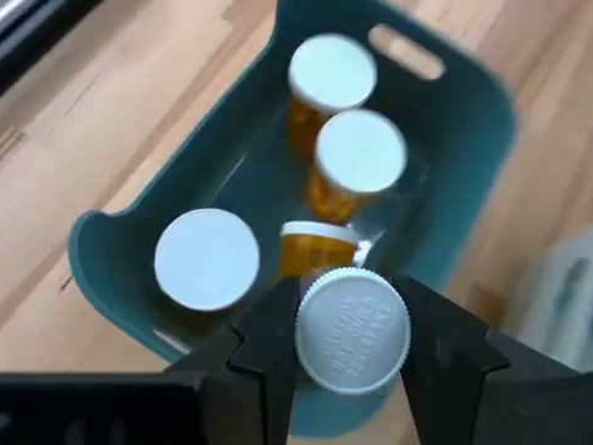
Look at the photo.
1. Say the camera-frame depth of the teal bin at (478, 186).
0.200 m
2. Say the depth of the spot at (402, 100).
0.251 m
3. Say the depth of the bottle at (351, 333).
0.084 m
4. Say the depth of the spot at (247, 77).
0.230 m
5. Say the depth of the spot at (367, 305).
0.085 m
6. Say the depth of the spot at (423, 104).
0.244 m
